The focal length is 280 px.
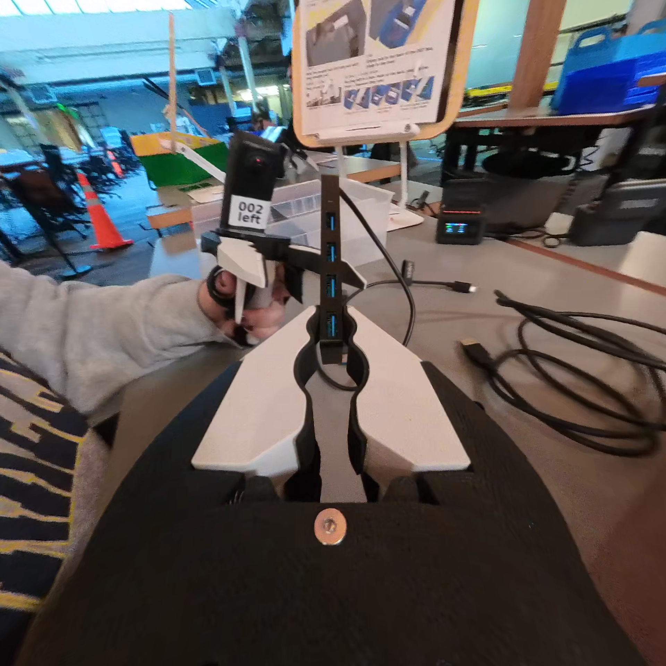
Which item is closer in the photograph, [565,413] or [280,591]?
[280,591]

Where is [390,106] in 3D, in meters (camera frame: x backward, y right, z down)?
(-0.498, 0.102, -0.404)

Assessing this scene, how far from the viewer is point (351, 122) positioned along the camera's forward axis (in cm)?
54.1

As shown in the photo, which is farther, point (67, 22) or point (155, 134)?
point (67, 22)

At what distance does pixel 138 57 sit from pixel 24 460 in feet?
24.267

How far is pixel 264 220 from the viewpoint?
29.5 cm

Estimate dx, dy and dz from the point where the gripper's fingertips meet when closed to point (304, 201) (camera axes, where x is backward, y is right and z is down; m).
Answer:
(-0.401, -0.056, -0.248)

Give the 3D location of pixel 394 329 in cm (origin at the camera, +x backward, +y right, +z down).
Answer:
(-32.7, 7.2, -0.5)

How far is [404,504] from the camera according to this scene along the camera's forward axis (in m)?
0.053

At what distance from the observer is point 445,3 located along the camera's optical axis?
418 mm

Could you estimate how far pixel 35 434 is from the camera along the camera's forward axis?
9.02 inches

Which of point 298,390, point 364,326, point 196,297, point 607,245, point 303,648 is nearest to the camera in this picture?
point 303,648

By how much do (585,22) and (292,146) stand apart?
4253 mm

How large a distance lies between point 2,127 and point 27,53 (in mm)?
1217

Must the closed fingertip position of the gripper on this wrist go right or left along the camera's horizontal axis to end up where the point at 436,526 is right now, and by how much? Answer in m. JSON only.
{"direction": "right", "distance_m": 0.019}

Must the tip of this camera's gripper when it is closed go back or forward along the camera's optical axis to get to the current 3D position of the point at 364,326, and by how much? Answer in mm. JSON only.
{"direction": "back", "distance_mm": 39}

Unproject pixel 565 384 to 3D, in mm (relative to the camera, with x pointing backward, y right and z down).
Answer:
(-241, 200, 44)

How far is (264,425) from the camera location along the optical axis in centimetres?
7.4

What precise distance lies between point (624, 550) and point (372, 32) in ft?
2.346

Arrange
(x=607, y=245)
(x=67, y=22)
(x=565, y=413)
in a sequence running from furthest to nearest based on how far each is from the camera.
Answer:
1. (x=67, y=22)
2. (x=607, y=245)
3. (x=565, y=413)

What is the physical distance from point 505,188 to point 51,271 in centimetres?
381.1

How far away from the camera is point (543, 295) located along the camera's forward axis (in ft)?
1.124

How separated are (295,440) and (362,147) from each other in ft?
12.811

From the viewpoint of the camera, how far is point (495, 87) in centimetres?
349.3

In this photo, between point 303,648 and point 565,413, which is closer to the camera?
point 303,648

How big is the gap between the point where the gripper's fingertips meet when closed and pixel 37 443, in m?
0.268

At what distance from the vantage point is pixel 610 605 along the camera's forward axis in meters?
0.139
